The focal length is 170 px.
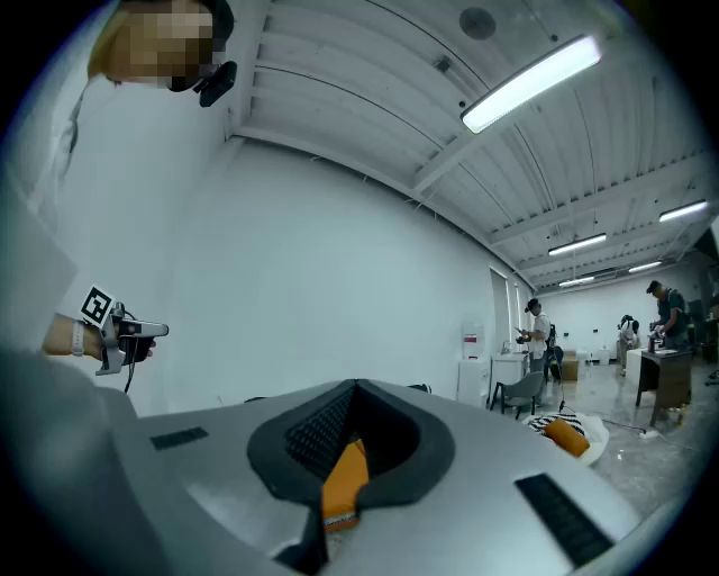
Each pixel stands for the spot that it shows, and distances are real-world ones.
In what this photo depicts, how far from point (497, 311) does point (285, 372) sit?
128.25 inches

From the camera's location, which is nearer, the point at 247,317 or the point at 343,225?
the point at 247,317

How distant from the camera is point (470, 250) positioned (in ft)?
7.824

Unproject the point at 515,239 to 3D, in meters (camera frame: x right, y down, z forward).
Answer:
(2.645, -0.914, 2.229)

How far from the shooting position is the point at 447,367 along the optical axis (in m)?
1.698

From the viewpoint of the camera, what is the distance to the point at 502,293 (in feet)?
9.054

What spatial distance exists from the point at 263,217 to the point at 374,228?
0.985 m

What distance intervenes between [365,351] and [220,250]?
130.4 cm

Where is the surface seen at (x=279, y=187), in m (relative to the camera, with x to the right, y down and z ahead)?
(-0.677, -0.887, 1.221)

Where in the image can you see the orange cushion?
[570,440]

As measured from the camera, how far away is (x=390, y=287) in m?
1.530

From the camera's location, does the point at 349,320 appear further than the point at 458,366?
No

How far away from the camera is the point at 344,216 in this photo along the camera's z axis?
57.18 inches

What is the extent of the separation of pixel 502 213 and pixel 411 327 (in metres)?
2.249

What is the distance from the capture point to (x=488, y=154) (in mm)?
1204

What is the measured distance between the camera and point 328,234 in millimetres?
1353

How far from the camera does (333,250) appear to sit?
1345 mm

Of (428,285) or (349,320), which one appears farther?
(428,285)
